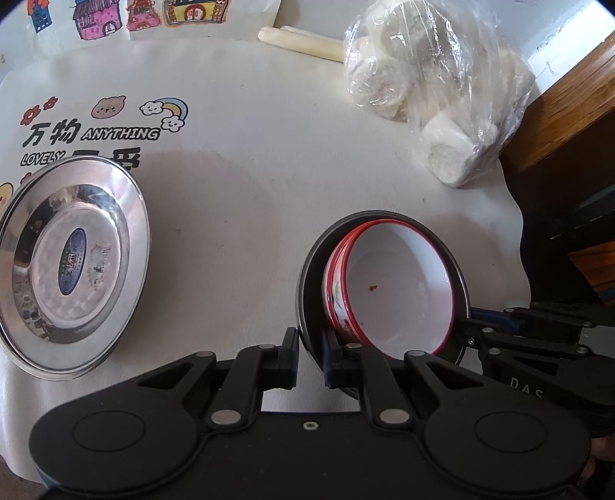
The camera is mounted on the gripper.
**Question:** Which of the spot at (515, 277) and the spot at (443, 387) is the camera farther from?
**Answer:** The spot at (515, 277) is deeper.

**Question:** Which of the spot at (323, 145) and the spot at (70, 239) is the camera farther from?
**Answer:** The spot at (323, 145) is deeper.

**Question:** Which of the spot at (442, 375) and the spot at (425, 137) is the camera farther from?
**Answer:** The spot at (425, 137) is deeper.

**Question:** camera to the spot at (477, 157) distance pls
Answer in centimetres.
**Answer:** 21.3 centimeters.

**Question:** If I drew a straight line from the spot at (515, 277) to the spot at (70, 239), how long would it be in centimetres?
**Answer:** About 44.3 centimeters.

